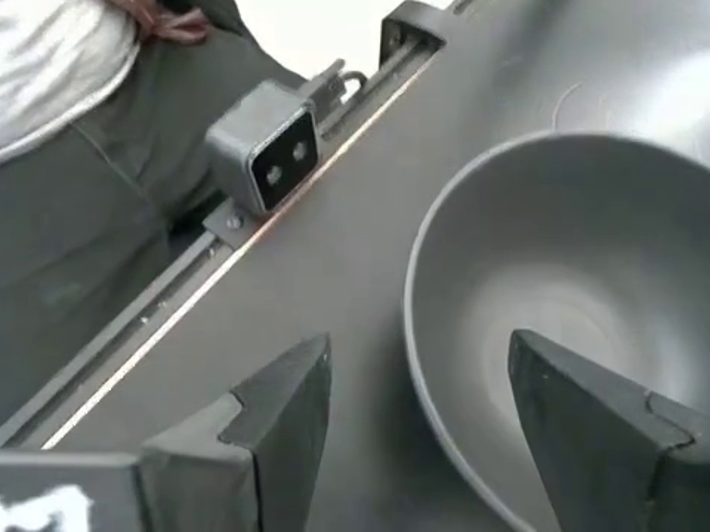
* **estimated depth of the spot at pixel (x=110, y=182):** 50 centimetres
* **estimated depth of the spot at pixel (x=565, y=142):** 19 centimetres
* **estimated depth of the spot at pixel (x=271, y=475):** 6 centimetres
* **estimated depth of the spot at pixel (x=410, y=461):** 19 centimetres
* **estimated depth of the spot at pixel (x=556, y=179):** 20 centimetres
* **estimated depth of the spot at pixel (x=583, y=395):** 7 centimetres
